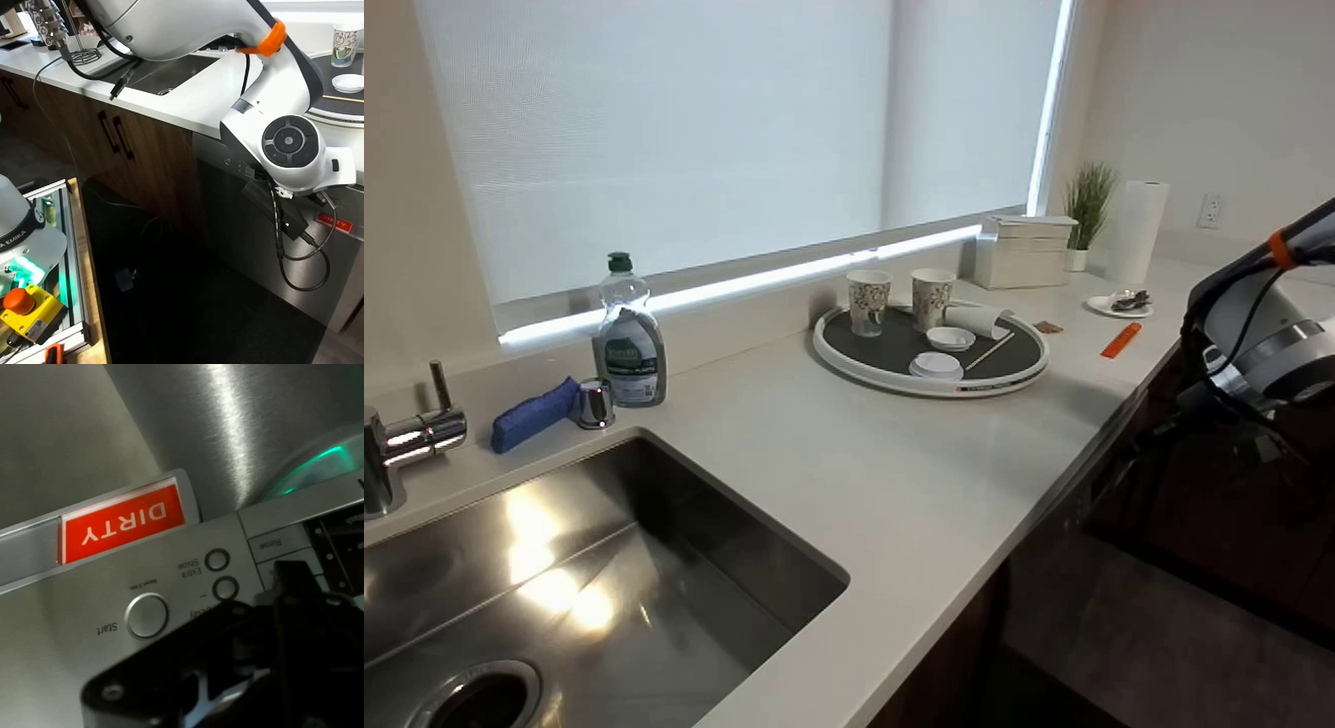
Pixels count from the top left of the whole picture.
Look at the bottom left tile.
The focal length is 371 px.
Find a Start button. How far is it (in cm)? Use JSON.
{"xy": [147, 614], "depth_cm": 18.6}
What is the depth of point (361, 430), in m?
0.239
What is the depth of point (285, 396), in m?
0.273
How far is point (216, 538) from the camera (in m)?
0.197
